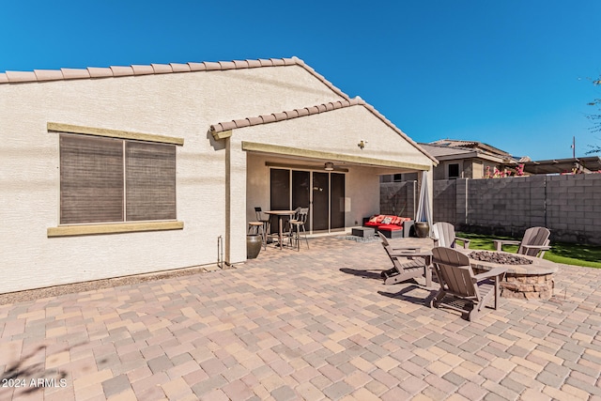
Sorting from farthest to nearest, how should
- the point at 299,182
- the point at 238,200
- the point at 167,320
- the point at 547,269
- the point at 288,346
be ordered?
the point at 299,182 → the point at 238,200 → the point at 547,269 → the point at 167,320 → the point at 288,346

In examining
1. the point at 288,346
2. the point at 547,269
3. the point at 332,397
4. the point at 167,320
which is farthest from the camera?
the point at 547,269

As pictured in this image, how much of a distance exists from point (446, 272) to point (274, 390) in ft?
10.4

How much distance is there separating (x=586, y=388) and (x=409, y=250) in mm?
3882

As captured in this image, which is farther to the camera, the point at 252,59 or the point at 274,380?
the point at 252,59

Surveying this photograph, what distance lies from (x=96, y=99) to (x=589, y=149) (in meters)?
18.5

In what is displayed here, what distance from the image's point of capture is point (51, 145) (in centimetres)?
548

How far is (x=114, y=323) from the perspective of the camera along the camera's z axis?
4.03 metres

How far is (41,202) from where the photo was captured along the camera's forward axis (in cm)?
545

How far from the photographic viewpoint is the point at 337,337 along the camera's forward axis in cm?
361

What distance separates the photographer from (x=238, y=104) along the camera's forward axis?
26.2ft

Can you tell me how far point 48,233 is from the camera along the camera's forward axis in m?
5.49

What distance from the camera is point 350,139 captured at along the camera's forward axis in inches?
398

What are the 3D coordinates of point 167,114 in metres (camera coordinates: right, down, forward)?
(-3.15, -2.05, 6.77)

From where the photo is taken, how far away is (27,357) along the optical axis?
10.4 feet

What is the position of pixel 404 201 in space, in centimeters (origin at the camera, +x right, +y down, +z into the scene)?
(583, 5, 1608)

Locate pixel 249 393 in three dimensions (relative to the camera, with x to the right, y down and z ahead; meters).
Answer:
(-0.45, 1.71, 2.54)

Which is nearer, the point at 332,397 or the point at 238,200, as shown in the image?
the point at 332,397

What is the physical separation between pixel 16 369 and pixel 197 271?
395cm

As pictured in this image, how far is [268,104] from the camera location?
868 centimetres

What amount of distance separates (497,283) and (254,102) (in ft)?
23.6

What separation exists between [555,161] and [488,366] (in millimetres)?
18379

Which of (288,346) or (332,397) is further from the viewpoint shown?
(288,346)
